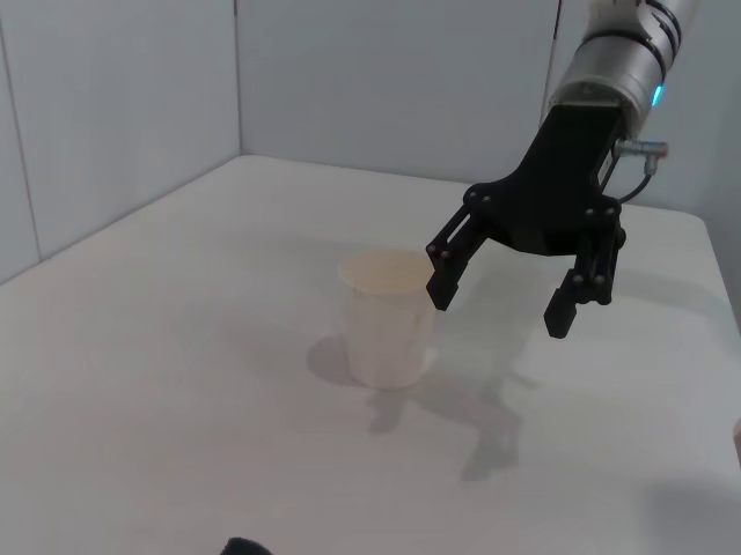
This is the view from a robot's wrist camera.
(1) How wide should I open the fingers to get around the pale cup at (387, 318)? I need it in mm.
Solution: 61 millimeters
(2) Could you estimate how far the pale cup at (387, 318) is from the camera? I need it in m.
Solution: 0.452 meters
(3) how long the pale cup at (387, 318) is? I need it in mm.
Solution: 98 millimeters
